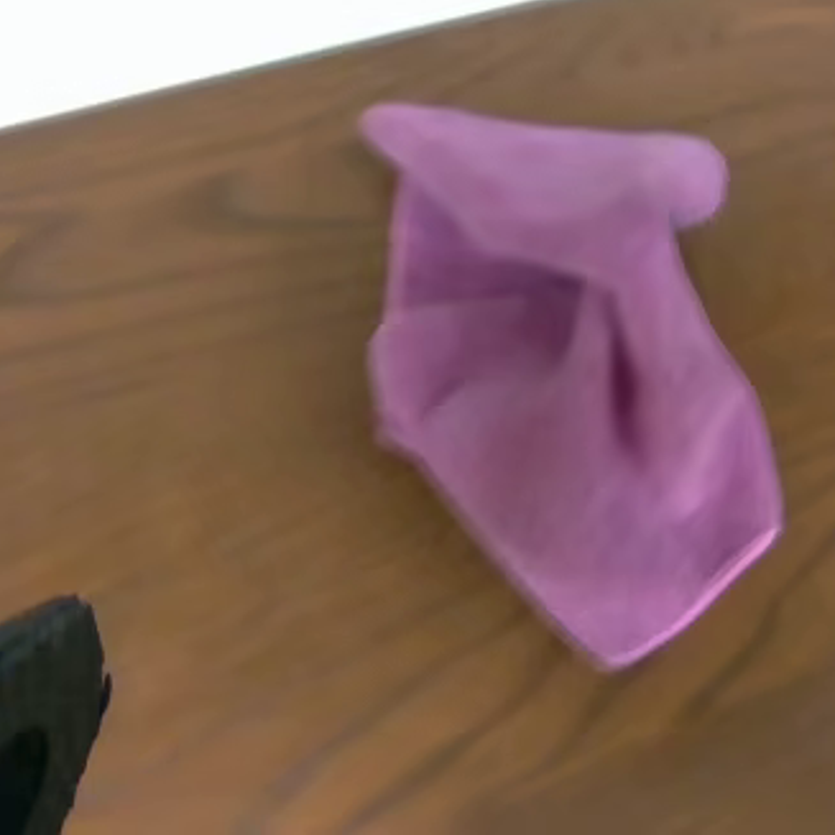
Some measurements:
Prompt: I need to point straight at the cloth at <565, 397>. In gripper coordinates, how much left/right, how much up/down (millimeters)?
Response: It's 23 millimeters to the right and 59 millimeters down.

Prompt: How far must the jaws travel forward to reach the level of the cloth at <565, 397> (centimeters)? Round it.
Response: Approx. 19 centimeters.

